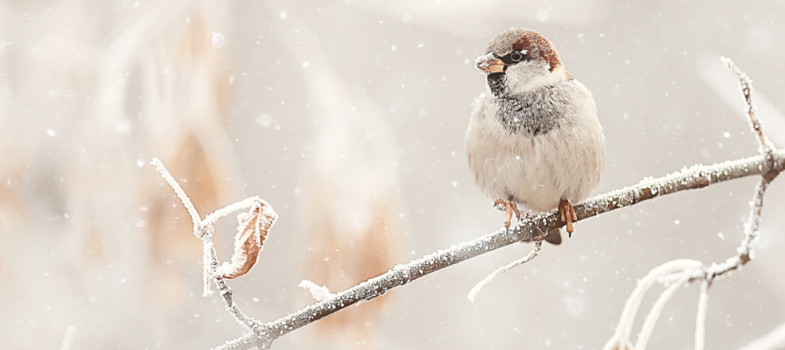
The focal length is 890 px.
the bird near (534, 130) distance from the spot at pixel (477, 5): 0.09m.
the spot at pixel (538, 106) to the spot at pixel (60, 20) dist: 0.25m.
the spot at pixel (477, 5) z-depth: 0.48m.
